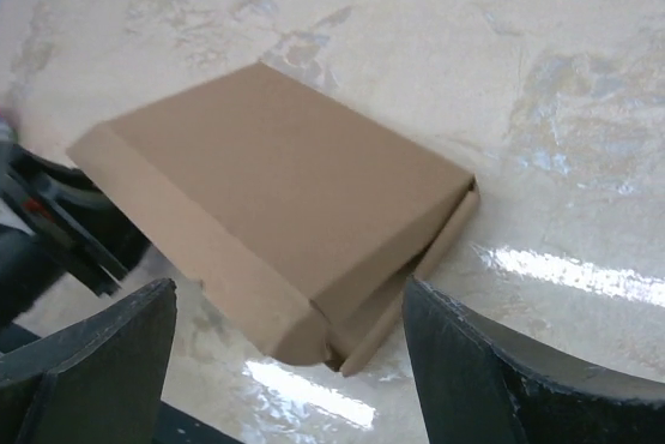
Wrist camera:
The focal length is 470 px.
Ignoring sideways offset, the box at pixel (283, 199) is ahead of the fingertips along the gripper's pointing direction by 86 mm.
Compared with the fingertips, the box sits off to the side by 3 mm to the left.
